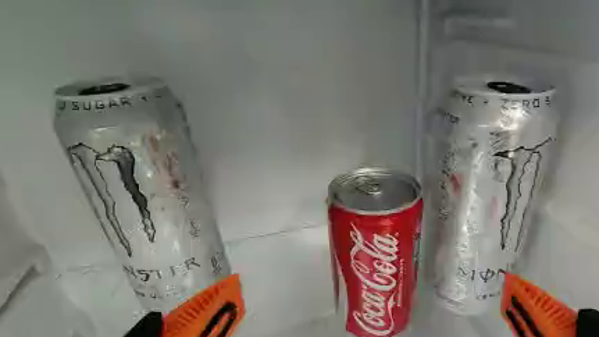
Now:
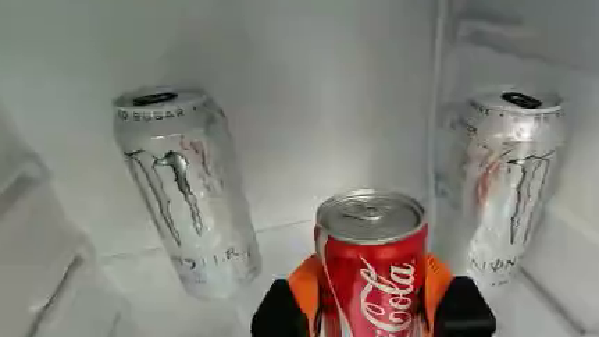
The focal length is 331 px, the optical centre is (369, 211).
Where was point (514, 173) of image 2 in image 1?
[503, 167]
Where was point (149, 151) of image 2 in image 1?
[90, 144]
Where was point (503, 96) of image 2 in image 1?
[489, 85]
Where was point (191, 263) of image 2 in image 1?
[144, 275]
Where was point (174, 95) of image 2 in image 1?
[126, 86]
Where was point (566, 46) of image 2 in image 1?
[555, 32]
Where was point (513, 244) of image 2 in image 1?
[504, 249]
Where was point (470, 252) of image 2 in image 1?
[457, 260]
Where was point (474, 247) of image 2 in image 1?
[462, 253]
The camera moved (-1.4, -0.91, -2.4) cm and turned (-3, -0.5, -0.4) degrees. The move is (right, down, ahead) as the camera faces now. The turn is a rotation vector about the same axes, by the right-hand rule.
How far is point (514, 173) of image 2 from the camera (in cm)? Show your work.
In image 1: (503, 167)
Lens distortion: small
Corrected for the turn = (503, 167) rotated by (3, 0.5, 0.4) degrees = (508, 150)
Disparity in y = 150 - 173 = -23 px
Pixels from centre = 150 - 211 = -61 px
Depth = (focal length * move down - pixels from centre * move ahead) / disparity = (331 * (-0.91) - (-61) * (-2.4)) / (-23) = (-301.21 - 146.4) / (-23) = -447.61 / (-23) = 19.5 cm
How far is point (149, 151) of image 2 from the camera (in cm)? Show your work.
In image 1: (90, 144)
Lens distortion: small
Corrected for the turn = (90, 144) rotated by (3, 0.5, 0.4) degrees = (92, 124)
Disparity in x = 92 - 149 = -57 px
Pixels from centre = 92 - 369 = -277 px
Depth = (focal length * move right - pixels from centre * move ahead) / disparity = (331 * (-1.4) - (-277) * (-2.4)) / (-57) = (-463.4 - 664.8) / (-57) = -1128.2 / (-57) = 19.8 cm
